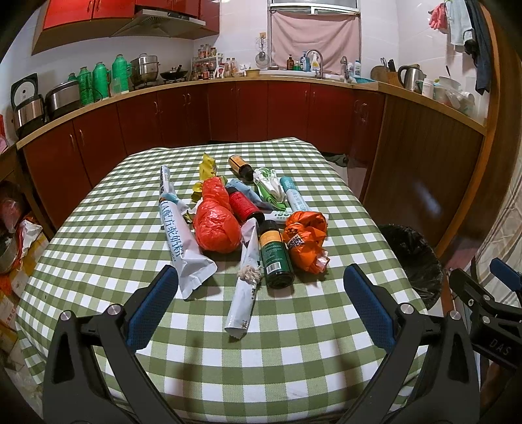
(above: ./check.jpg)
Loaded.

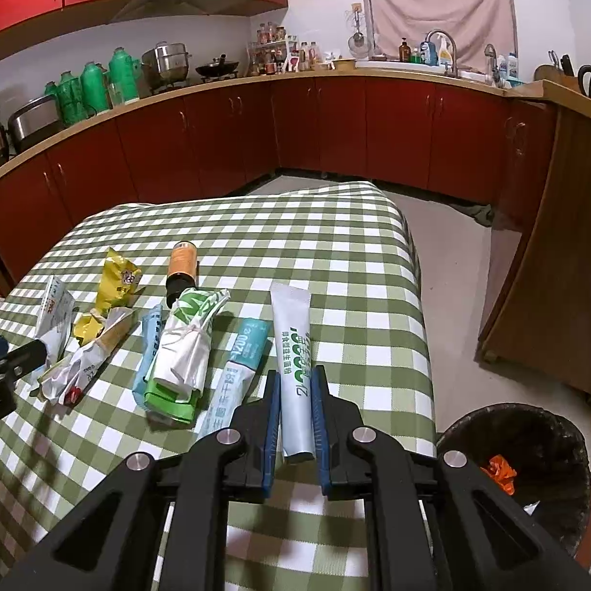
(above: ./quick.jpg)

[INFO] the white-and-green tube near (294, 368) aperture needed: 0.013 metres
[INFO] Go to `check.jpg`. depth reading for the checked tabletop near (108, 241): 0.201 metres
